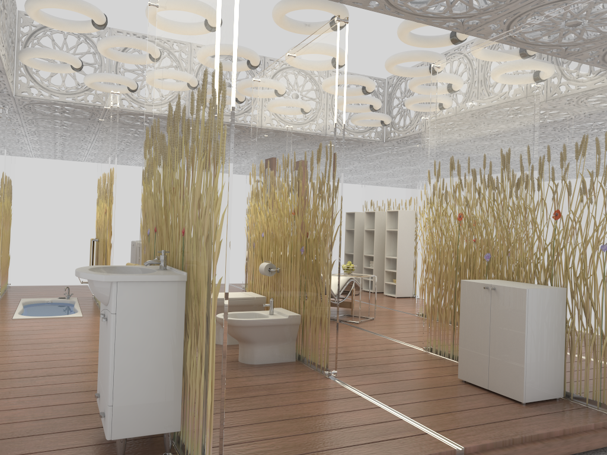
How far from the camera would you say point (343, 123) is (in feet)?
12.5

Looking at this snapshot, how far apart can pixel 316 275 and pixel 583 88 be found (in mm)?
2186

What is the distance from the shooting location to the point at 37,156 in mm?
13545

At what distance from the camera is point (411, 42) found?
535 centimetres

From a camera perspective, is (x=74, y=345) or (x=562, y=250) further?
(x=74, y=345)

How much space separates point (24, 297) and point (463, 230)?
6.10 metres

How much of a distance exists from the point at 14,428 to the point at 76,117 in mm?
6964

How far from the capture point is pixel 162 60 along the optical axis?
121 inches

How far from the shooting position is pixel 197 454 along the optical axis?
2.07 m

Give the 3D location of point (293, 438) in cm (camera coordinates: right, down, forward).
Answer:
(-5, 105, 262)

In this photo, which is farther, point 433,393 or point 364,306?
point 364,306

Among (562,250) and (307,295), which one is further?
(307,295)

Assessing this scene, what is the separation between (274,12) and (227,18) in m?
2.85

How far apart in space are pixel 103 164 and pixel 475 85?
15.3ft

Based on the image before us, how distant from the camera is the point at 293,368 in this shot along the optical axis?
157 inches

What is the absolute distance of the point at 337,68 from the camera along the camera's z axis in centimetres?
378

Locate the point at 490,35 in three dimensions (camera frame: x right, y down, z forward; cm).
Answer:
(162, -166, 455)

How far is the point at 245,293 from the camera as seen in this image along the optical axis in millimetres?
5050

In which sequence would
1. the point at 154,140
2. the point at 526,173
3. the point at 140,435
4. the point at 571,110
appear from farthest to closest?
the point at 526,173, the point at 571,110, the point at 154,140, the point at 140,435

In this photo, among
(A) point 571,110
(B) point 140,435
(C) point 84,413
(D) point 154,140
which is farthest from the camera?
(A) point 571,110

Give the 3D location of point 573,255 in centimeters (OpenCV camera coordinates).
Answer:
(175, 18, 340)

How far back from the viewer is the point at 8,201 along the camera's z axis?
765cm

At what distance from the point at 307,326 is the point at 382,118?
18.6 ft
